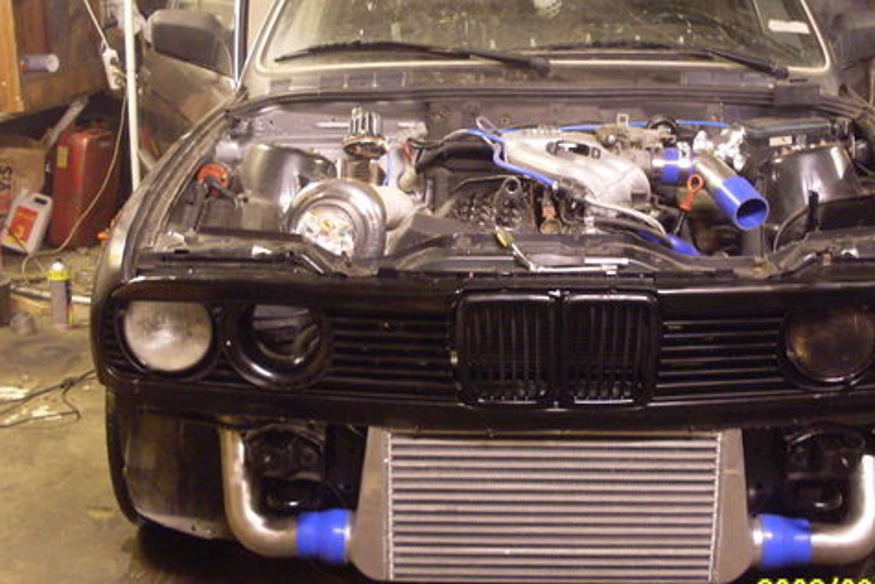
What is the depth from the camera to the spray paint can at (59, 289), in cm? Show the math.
Edges: (58, 260), (62, 327)
Actual span across the view ≈ 21.2 cm
Apparent span = √((62 − 58)² + (327 − 260)²) = 67 px
Focal length ≈ 1290 px
Depth = focal length × actual span / apparent span = 1290 × 21.2 / 67 = 408.2 cm
